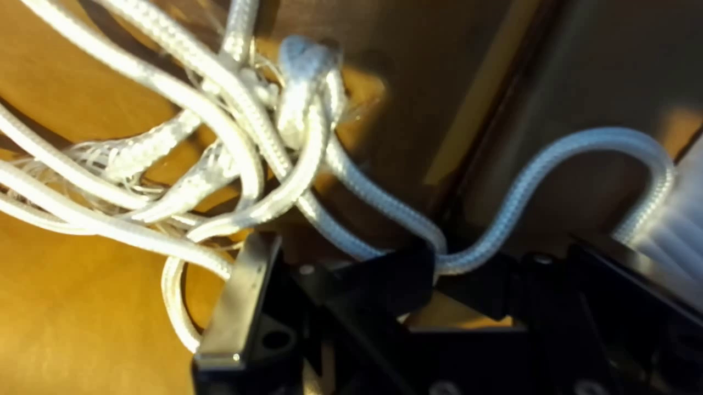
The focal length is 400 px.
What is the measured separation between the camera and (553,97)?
12.6cm

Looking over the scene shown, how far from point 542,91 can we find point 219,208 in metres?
0.12

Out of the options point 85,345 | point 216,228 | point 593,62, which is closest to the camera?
point 593,62

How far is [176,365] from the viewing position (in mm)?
181

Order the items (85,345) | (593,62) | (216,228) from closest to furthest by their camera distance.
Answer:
1. (593,62)
2. (216,228)
3. (85,345)

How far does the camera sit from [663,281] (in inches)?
4.08

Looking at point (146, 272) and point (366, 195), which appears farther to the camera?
point (146, 272)

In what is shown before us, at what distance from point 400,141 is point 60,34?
111 mm

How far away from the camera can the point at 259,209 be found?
13.6 cm

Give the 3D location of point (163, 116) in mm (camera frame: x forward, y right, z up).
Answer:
(137, -63, 28)

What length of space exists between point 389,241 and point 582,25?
93 mm

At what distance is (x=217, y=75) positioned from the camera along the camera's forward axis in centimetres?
12.0

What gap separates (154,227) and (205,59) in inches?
2.63

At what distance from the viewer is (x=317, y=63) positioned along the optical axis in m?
0.12

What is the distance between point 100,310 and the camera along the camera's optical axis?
169 millimetres

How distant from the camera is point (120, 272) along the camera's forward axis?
6.33 inches

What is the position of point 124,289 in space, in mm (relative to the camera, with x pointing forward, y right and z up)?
(164, -92, -37)

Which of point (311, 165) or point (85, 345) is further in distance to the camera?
point (85, 345)

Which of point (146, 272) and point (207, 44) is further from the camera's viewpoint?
point (146, 272)

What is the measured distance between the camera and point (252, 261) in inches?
4.62

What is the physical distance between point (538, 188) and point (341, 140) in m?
0.07

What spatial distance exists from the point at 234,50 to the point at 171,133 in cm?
3.6

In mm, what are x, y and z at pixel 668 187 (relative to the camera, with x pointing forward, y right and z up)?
(133, 105, 4)
